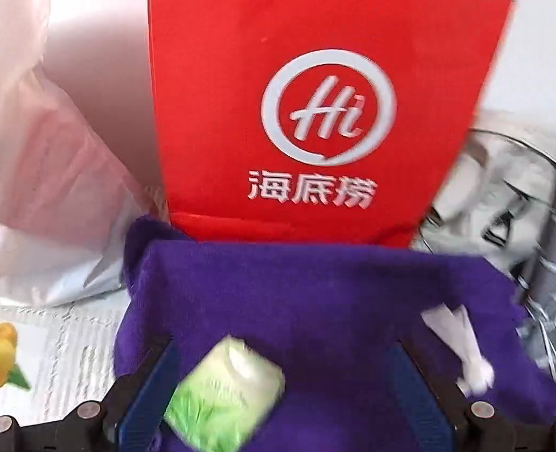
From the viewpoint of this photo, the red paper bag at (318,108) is 20.0cm away.
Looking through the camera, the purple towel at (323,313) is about 27.1cm away.
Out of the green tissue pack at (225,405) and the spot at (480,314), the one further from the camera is the spot at (480,314).
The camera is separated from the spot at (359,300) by 28.4cm.
